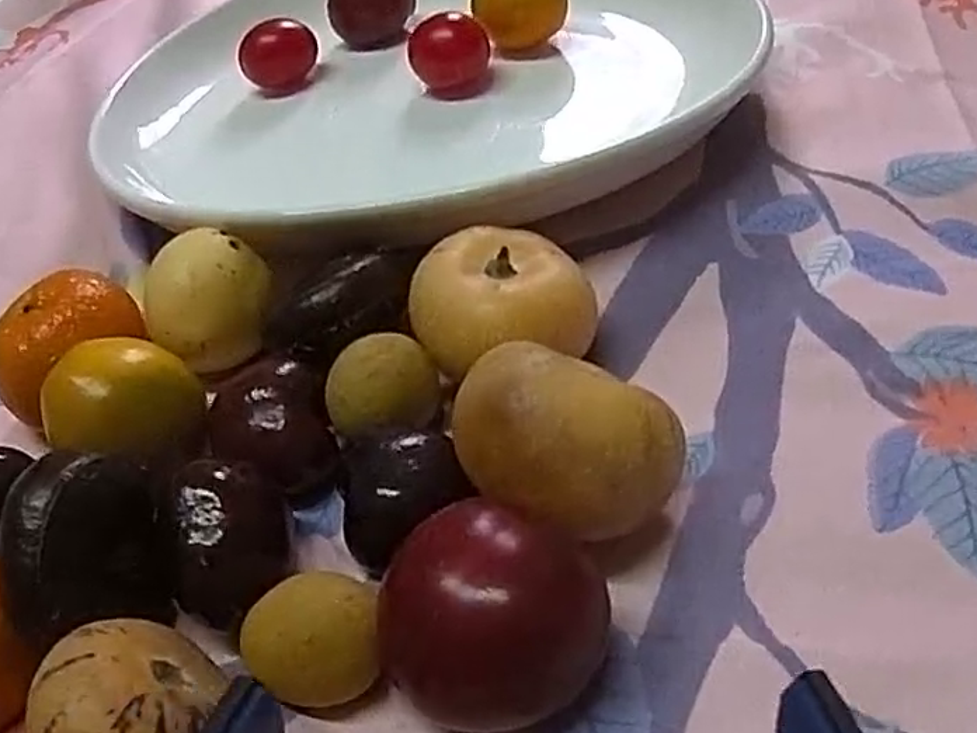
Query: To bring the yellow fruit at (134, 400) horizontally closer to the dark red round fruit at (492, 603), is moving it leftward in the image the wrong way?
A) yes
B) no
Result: A
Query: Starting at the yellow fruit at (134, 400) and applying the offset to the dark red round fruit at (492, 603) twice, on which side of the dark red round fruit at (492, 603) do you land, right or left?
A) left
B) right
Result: B
